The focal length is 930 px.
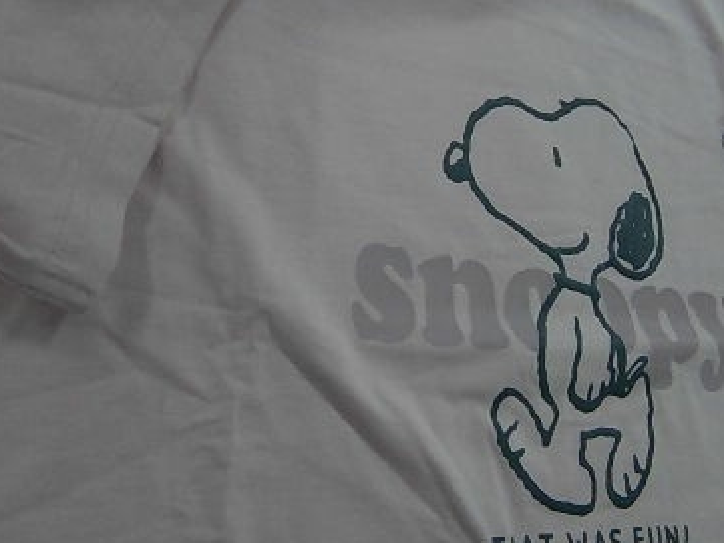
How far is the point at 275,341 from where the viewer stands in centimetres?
29.7

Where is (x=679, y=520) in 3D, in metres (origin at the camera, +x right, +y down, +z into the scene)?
(0.129, 0.101, 0.385)

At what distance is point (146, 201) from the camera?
11.15 inches

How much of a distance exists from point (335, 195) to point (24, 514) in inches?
5.53

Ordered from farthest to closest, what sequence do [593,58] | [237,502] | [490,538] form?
[593,58] → [490,538] → [237,502]

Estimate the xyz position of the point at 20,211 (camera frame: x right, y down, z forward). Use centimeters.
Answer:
(-9.6, -1.7, 25.9)

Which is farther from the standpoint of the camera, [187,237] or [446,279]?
[446,279]

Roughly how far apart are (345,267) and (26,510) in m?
0.126

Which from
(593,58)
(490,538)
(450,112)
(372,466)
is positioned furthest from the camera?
(593,58)

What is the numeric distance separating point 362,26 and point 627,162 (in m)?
0.143

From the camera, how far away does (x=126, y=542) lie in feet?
0.859

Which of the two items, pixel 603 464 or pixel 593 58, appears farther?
pixel 593 58

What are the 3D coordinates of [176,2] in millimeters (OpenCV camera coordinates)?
(-61, -88, 299)

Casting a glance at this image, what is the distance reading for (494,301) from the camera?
0.353m

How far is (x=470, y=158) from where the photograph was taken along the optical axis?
359 millimetres

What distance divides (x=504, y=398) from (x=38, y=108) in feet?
0.629

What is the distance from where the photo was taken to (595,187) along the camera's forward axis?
1.296 feet

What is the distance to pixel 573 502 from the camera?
356 mm

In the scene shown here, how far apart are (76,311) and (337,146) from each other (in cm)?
10.9

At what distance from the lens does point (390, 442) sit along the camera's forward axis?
0.315 meters

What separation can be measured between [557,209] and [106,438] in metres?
0.205

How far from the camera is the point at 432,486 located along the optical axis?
322 mm

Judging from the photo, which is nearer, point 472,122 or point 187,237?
point 187,237
